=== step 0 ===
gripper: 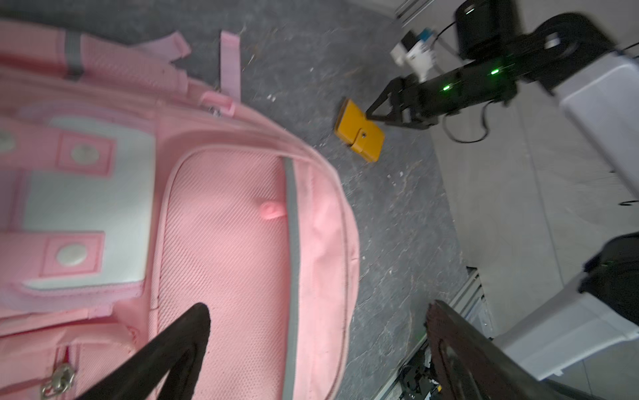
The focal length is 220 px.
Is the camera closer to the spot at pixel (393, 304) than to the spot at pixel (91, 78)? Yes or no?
No.
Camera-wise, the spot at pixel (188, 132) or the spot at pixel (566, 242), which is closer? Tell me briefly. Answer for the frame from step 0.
The spot at pixel (188, 132) is closer.
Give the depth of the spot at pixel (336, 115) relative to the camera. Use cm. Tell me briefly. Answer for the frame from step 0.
Depth: 42.5cm.
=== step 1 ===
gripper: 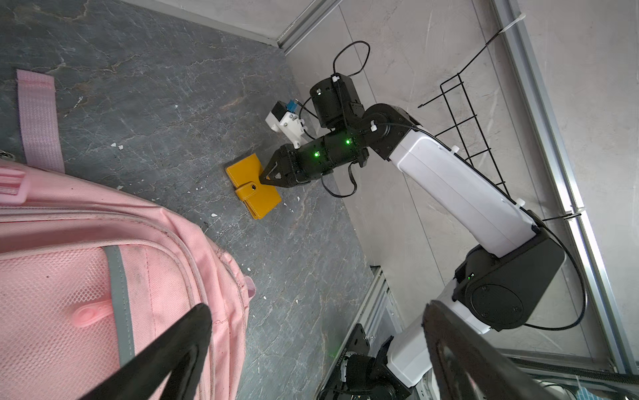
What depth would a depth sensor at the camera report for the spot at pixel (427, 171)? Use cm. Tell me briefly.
Roughly 29.8cm from the viewpoint.
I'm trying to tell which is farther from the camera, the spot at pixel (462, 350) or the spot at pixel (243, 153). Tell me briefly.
The farther one is the spot at pixel (243, 153).
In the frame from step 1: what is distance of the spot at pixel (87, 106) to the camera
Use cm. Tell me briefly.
Its depth is about 27.9cm.
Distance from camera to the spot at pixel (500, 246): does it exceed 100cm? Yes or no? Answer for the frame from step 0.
No.
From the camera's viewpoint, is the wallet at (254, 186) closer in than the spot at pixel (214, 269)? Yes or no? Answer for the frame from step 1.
No.
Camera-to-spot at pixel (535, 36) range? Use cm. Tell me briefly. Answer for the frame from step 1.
Roughly 42.3cm.
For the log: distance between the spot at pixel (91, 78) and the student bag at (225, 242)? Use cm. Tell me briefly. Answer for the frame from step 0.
I get 17.1cm.
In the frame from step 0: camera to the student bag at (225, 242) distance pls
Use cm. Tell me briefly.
The camera is 20.0cm from the student bag at (225, 242).
